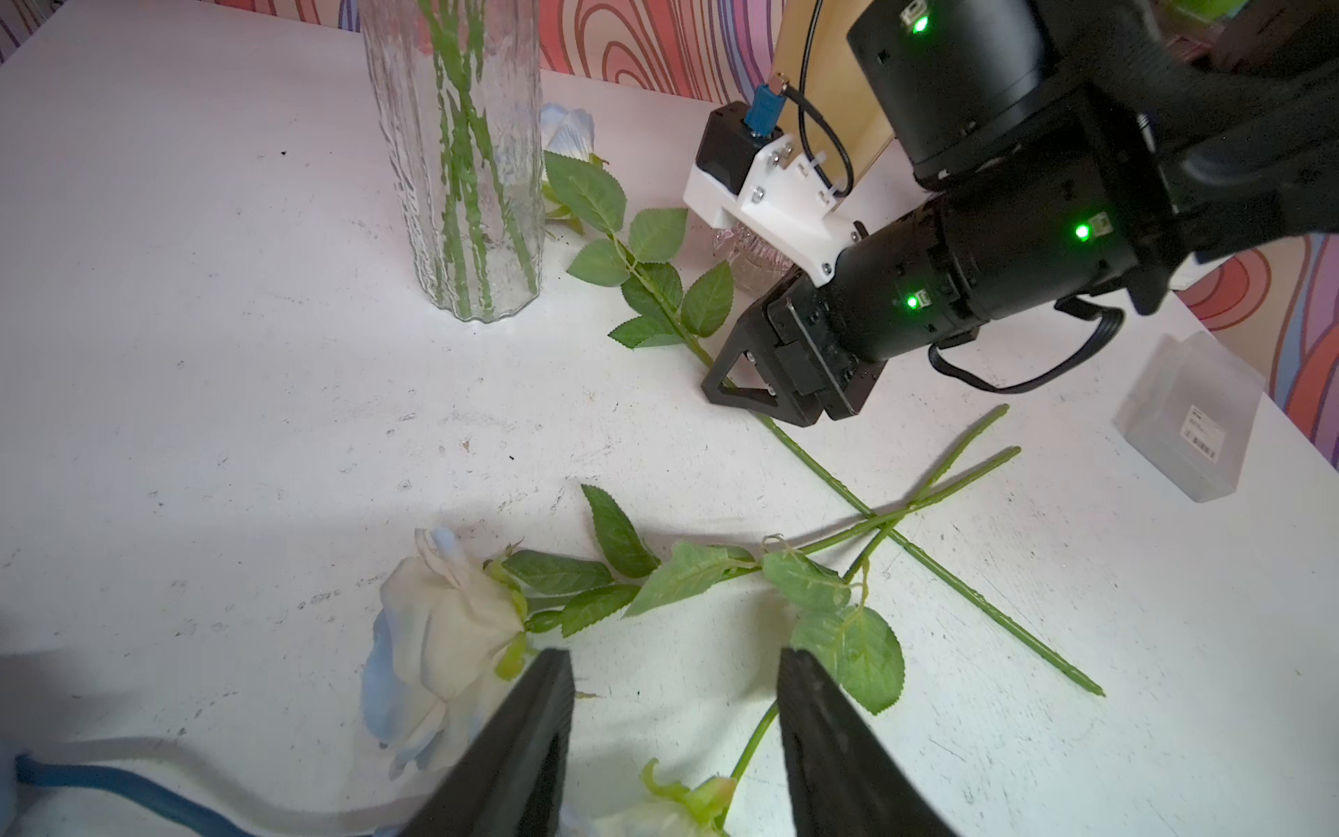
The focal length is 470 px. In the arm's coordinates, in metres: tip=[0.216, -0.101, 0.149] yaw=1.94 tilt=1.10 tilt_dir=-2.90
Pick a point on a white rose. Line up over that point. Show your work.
White rose: pixel (448, 629)
Spot straight below the gripper: (593, 723)
Offset right in the picture ≈ -0.058 m
Offset up in the picture ≈ 0.021 m
Picture right, in the arm's axes = (cos(yaw), sin(yaw)) = (cos(1.94), sin(1.94)) = (-0.361, 0.933)
Picture up, in the arm's axes = (-sin(yaw), cos(yaw)) = (-0.933, -0.361)
Move = offset right · picture right + offset up · picture up = -0.058 · (-0.361, 0.933) + 0.021 · (-0.933, -0.361) = (0.001, -0.062) m
New position = tip + move = (0.216, -0.101) + (0.001, -0.062) = (0.217, -0.163) m
Length of the move = √(0.001² + (-0.062)²) = 0.062 m
Lined up to begin with (within 0.02 m)? 0.062 ≥ 0.02, so no
